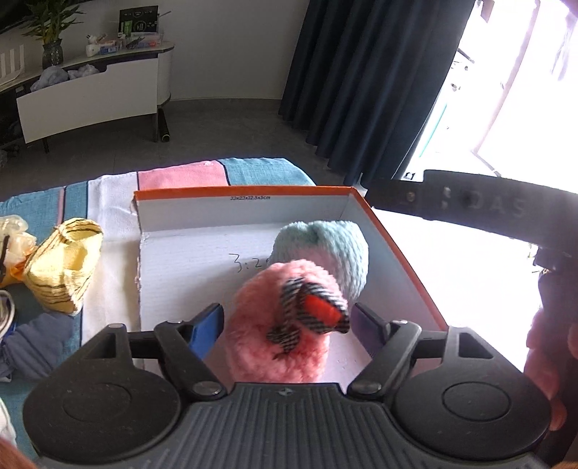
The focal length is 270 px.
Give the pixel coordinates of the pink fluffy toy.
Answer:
[285, 321]

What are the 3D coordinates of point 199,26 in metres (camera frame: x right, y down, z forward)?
(-0.447, -1.126, 0.966)

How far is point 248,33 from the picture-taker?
1.094m

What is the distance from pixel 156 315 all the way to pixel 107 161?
1.069 metres

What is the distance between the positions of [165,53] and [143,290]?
3.610 feet

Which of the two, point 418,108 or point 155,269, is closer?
point 155,269

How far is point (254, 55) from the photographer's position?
1.223m

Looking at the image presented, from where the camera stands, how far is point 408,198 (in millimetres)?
88

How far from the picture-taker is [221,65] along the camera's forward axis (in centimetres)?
120.6

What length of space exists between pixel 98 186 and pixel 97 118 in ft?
2.724

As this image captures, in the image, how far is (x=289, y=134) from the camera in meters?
1.318

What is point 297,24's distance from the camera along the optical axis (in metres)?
1.125

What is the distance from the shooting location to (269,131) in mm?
1300

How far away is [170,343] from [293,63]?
1533 mm

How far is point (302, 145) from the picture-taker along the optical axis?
1256 mm

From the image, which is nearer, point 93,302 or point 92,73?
point 93,302

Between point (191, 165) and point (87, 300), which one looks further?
point (191, 165)

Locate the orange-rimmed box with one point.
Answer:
(397,253)

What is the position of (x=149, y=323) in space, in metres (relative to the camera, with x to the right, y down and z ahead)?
(-0.107, 0.059, 0.181)
